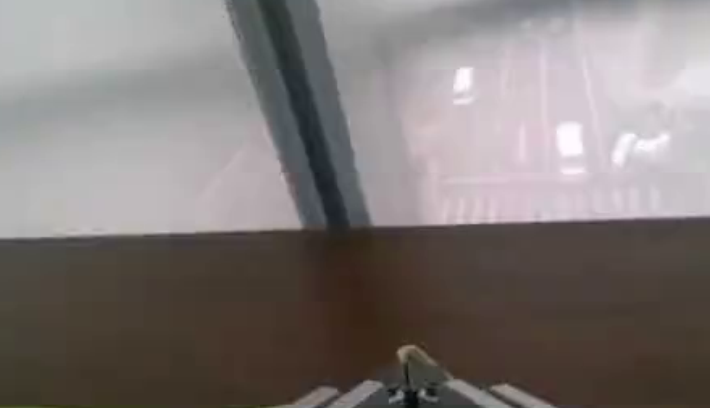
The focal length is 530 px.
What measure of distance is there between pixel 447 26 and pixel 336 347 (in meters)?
0.365

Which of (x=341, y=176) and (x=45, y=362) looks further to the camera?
(x=341, y=176)

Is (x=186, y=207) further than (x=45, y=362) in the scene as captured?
Yes

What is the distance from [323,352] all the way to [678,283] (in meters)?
0.260

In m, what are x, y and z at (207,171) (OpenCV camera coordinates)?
(-0.199, -0.042, 0.727)

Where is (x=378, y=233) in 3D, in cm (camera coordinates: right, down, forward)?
(2.3, 2.8, 50.7)

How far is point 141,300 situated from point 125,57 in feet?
1.020

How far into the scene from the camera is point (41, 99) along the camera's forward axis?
27.98 inches

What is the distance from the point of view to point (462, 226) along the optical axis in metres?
0.478

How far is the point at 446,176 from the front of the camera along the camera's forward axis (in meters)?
0.670

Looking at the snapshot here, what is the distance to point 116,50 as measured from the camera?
2.152ft

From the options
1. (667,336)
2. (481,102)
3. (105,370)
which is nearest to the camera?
(667,336)

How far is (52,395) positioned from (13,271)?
279 millimetres

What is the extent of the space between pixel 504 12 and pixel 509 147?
0.512 ft

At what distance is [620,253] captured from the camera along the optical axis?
1.289 ft

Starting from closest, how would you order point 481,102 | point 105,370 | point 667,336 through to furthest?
point 667,336 → point 105,370 → point 481,102

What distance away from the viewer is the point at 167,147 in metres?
0.717

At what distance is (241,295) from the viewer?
48.3 cm

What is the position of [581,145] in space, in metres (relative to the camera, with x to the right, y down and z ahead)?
(0.266, -0.068, 0.610)

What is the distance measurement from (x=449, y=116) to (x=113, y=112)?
0.429 meters

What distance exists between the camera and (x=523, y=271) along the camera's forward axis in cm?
40.7

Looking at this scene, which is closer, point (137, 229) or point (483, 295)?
point (483, 295)

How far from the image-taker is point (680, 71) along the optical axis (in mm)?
541
